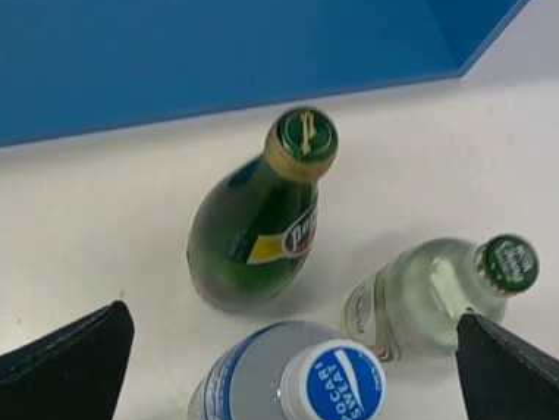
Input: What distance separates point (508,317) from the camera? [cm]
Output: 42.9 centimetres
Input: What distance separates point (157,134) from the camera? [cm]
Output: 41.9 centimetres
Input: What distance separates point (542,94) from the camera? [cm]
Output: 52.5 centimetres
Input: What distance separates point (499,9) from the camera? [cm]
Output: 43.7 centimetres
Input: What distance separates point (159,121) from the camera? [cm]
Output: 42.1 centimetres
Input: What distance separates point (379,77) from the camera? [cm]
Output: 47.5 centimetres
